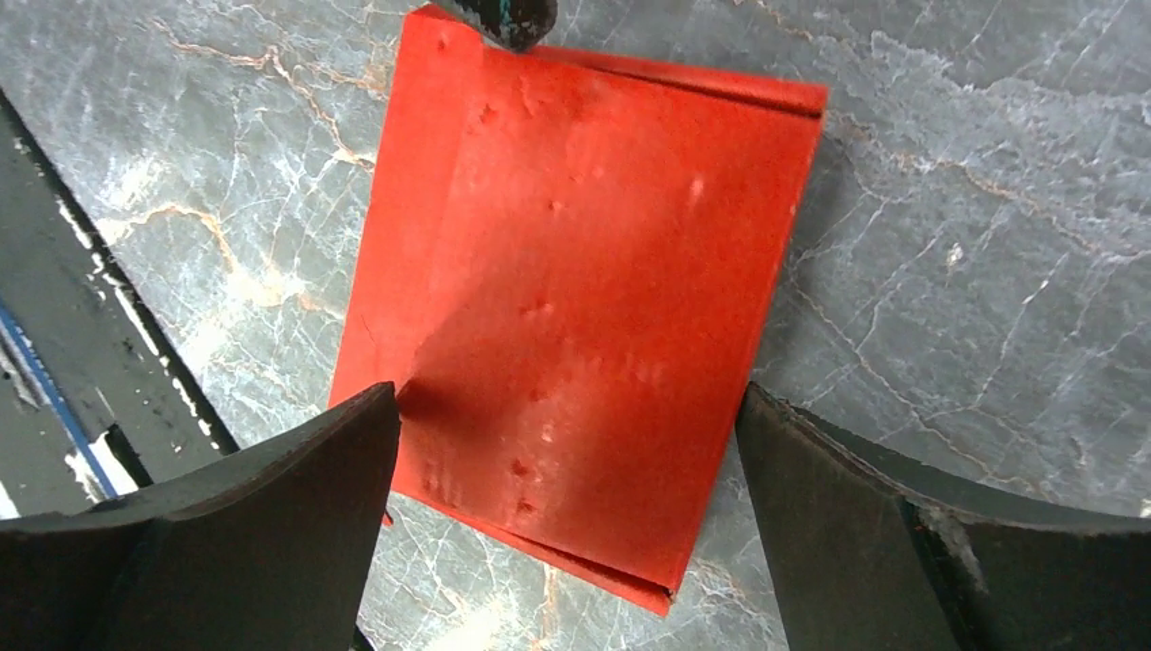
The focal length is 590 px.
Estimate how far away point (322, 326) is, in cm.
20.9
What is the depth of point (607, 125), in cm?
13.5
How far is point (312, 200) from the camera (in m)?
0.21
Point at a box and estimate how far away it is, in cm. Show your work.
Position in the image: (584, 300)
Endpoints: (514, 547), (616, 56)
Apparent span = sqrt((616 - 514)^2 + (547 - 56)^2) = 501 px
Physical span: about 12.6 cm
Depth = focal length * physical span / apparent span = 590 * 12.6 / 501 = 14.8 cm
